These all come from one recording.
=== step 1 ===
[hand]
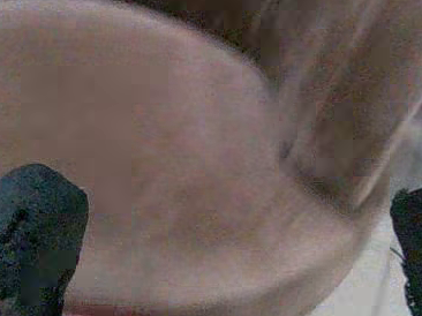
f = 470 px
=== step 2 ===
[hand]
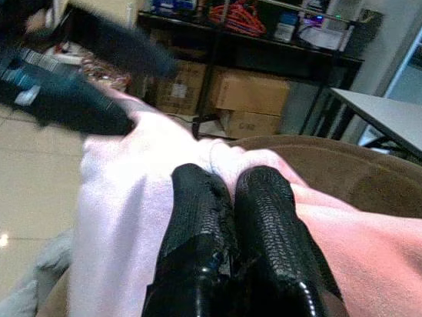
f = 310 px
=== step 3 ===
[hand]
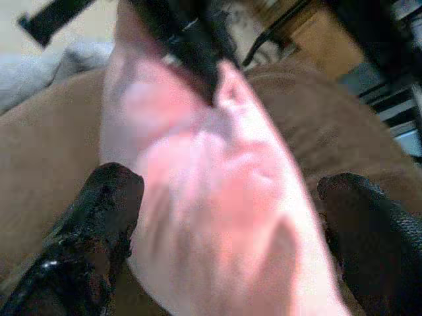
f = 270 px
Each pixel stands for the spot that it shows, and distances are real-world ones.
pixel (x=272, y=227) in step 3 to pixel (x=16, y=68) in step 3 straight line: 53.4 cm
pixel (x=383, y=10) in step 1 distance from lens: 41.5 cm
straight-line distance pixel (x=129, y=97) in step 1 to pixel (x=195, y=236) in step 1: 19.7 cm
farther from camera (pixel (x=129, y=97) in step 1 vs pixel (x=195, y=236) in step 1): pixel (x=129, y=97) in step 1
